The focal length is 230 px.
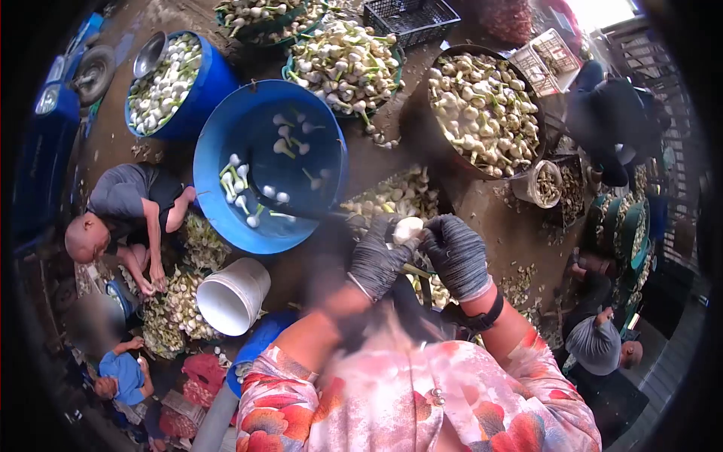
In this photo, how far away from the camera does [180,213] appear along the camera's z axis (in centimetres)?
77.0

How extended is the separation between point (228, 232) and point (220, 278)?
302mm

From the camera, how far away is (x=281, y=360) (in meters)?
0.28

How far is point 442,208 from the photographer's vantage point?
989 mm

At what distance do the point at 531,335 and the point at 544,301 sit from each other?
1676 mm

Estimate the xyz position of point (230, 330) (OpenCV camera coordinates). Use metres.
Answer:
(-0.658, 0.496, 0.934)

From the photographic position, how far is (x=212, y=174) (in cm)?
80.3

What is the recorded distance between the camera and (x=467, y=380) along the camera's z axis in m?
0.20

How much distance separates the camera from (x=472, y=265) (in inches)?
11.80

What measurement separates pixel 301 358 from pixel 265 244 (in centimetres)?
62.4

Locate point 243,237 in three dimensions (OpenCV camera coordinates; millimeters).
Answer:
(-460, 29, 808)

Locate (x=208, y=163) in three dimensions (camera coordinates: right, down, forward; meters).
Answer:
(-0.623, -0.268, 0.752)

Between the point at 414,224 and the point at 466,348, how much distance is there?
20.2 cm

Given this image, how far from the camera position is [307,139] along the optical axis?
84.9 centimetres

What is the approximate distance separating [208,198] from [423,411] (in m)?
0.96

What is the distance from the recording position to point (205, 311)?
3.050ft

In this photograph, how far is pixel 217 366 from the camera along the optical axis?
117.5cm

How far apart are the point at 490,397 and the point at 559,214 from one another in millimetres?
1624
